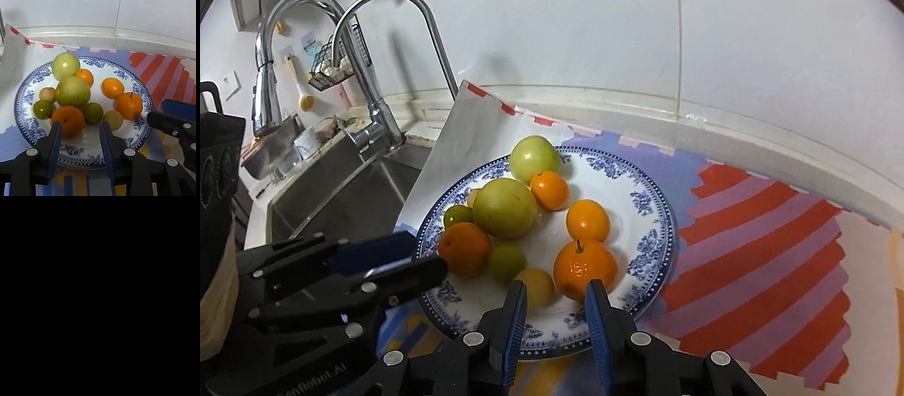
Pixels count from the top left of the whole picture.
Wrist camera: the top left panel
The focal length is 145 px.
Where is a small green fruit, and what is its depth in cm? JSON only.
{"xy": [93, 112], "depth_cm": 18.8}
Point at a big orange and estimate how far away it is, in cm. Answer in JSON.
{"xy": [68, 120], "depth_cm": 16.5}
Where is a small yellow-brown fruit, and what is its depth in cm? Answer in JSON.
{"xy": [112, 120], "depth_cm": 18.7}
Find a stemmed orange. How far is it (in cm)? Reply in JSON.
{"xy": [129, 105], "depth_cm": 18.9}
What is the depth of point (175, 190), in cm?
4.3
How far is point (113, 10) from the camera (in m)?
0.28
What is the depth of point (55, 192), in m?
0.13
